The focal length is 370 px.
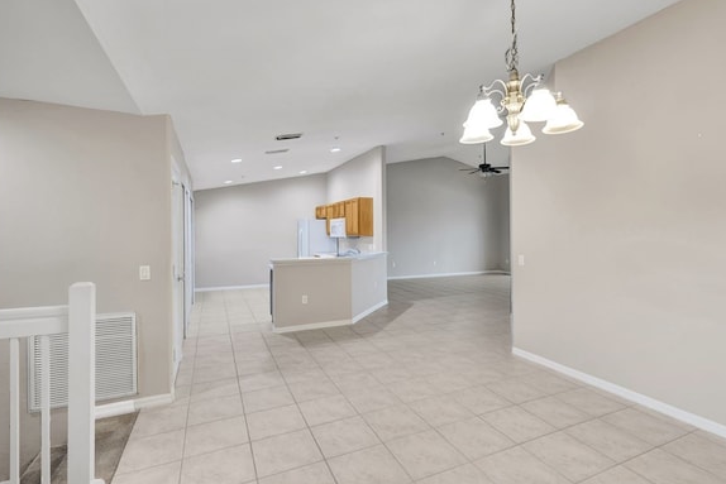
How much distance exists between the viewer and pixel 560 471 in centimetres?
203

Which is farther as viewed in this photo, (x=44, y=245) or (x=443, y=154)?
(x=443, y=154)

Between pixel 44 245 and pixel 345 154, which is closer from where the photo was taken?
pixel 44 245

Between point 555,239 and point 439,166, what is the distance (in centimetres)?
755

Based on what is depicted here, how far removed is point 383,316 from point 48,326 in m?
4.65

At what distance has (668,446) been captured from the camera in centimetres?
223

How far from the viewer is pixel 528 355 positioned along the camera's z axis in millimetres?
3805

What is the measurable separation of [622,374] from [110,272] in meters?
4.24

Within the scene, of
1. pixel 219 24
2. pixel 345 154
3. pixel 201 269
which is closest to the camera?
pixel 219 24

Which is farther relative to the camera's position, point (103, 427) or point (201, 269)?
point (201, 269)

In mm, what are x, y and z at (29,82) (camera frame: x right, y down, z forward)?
(-2223, -1065, 2502)

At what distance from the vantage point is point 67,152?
2.95m

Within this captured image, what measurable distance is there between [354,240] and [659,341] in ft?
19.9

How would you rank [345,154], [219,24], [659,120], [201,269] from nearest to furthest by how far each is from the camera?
1. [219,24]
2. [659,120]
3. [345,154]
4. [201,269]

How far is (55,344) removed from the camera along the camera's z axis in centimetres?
292

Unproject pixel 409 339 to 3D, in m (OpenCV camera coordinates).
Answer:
(0.60, 1.25, 4.69)

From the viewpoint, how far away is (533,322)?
147 inches

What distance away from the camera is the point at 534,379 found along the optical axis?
131 inches

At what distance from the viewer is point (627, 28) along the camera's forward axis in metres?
2.77

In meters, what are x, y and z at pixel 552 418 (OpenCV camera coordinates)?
(1.37, 1.28, 2.61)

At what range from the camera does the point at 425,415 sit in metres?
2.72

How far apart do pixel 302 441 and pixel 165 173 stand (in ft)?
7.92

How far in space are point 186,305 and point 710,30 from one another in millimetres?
6242
